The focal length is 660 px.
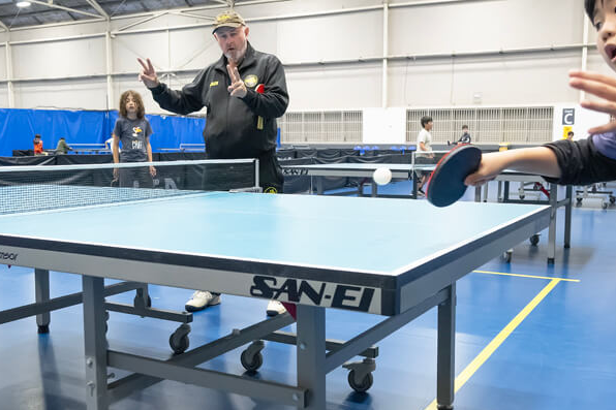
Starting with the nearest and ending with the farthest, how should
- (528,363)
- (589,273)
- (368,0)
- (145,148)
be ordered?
(528,363) → (589,273) → (145,148) → (368,0)

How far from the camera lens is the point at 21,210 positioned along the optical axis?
276 cm

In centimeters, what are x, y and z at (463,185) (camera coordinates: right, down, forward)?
(45, -5, 190)

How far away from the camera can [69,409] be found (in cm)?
301

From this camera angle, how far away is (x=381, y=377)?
342 cm

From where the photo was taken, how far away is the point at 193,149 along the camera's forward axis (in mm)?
19207

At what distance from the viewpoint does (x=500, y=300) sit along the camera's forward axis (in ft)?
16.5

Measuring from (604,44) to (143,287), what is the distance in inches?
123

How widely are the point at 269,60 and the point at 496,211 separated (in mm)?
2057

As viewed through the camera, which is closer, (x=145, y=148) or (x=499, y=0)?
(x=145, y=148)

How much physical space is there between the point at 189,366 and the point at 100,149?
18.1 meters

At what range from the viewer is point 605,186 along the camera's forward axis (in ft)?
47.2

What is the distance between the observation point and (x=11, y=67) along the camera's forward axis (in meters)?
28.4

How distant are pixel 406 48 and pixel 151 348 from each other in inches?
735

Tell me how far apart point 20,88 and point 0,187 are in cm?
2791

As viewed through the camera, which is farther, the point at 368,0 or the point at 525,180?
the point at 368,0

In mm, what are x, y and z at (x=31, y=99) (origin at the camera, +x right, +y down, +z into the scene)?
(-11713, -4429, 28300)

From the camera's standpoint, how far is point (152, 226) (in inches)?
87.0

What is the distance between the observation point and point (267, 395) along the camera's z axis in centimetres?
194

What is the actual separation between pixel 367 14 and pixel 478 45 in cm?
379

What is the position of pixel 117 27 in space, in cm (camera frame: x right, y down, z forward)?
(-733, -680, 2584)

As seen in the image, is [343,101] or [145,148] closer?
[145,148]

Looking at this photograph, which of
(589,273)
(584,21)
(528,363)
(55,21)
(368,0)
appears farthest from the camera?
(55,21)
